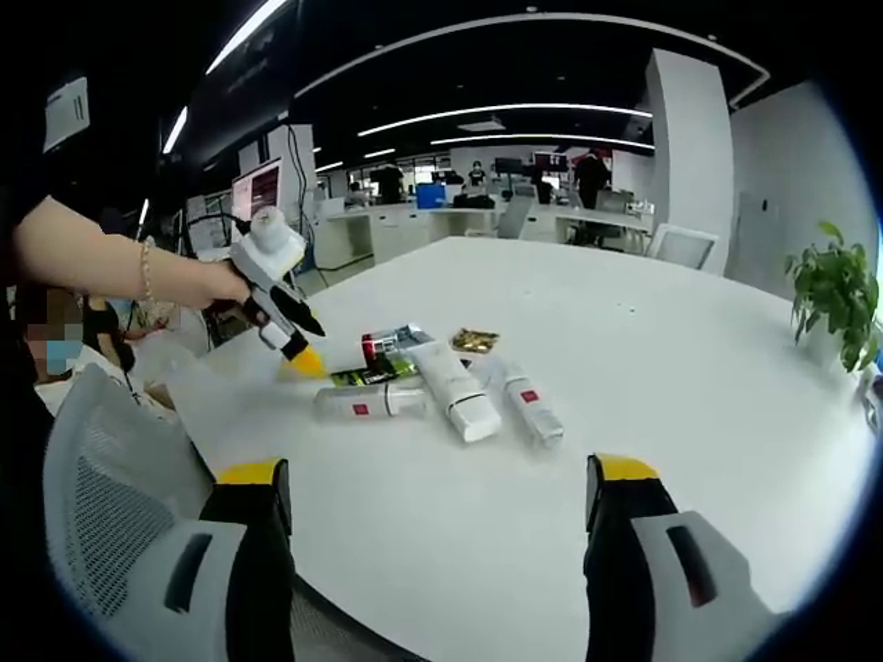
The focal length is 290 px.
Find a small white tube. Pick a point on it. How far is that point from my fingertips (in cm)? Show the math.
Where the fingertips would meet: pixel (461, 451), depth ≈ 12.8 cm
Small white tube: pixel (458, 393), depth ≈ 29.1 cm
Ahead = object depth - fingertip depth = 29.1 - 12.8 = 16.3 cm
Right of the fingertips ≈ 1.1 cm
Down from the fingertips ≈ 0.7 cm
Distance = √(ahead² + right² + down²) = √(16.3² + 1.1² + 0.7²) = 16.4 cm
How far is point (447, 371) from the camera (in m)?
0.33
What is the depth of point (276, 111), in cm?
40.9
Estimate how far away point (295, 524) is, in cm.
18.9
